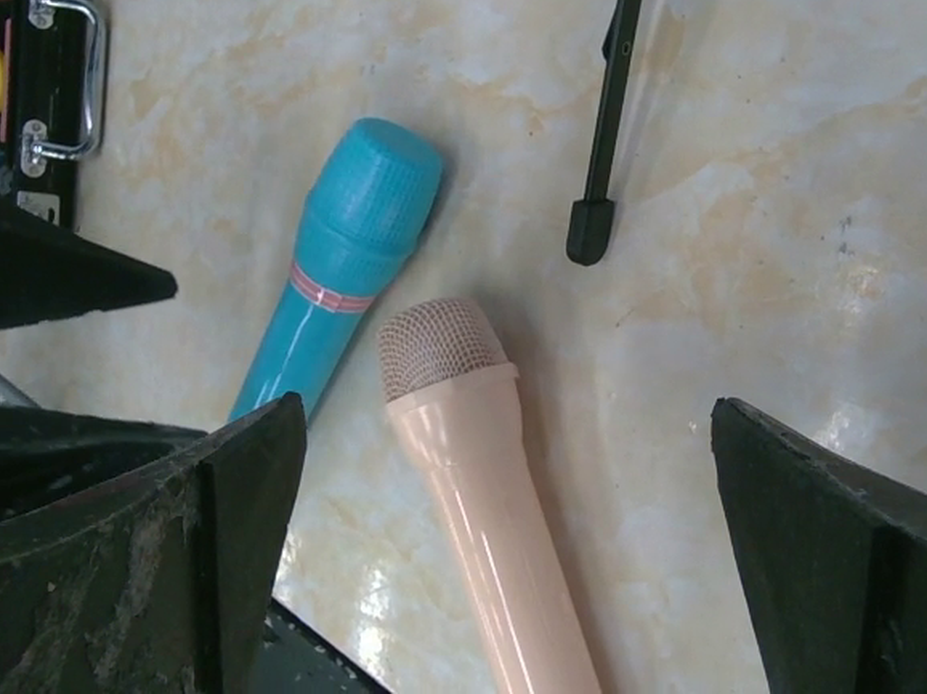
Q1. In this image, is the cyan-blue microphone less than 7 centimeters from the tips of the fingers?
A1. no

